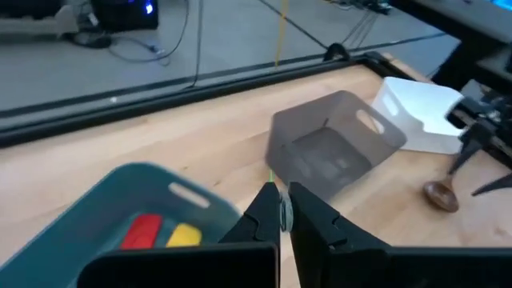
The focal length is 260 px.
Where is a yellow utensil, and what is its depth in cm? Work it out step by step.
Location: (184, 234)
Edges: (171, 235), (202, 235)
Size in the image = 202 − 171 = 31 px
Real size ≈ 3.3 cm
Distance = focal length × real size ÷ size in the image = 260 × 3.3 ÷ 31 = 27.7 cm
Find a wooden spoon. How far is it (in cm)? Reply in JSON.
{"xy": [440, 194], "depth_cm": 44.8}
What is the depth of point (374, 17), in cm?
383.9
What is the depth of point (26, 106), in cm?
137.3
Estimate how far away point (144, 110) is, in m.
0.400
